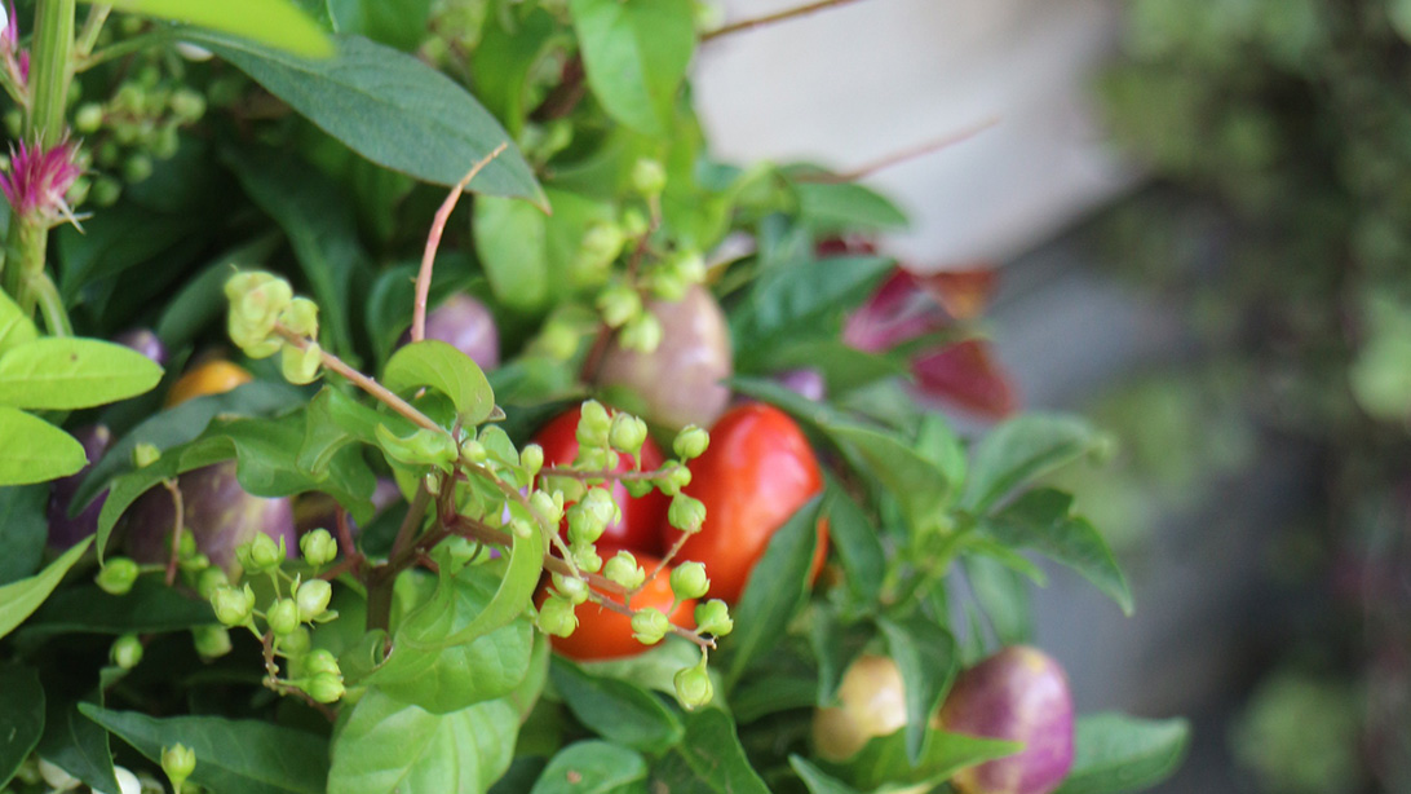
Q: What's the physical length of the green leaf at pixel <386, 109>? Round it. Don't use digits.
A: Two inches
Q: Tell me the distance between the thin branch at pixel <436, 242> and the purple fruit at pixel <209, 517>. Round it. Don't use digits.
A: Two inches
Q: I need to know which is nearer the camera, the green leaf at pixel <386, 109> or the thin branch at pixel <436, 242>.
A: The thin branch
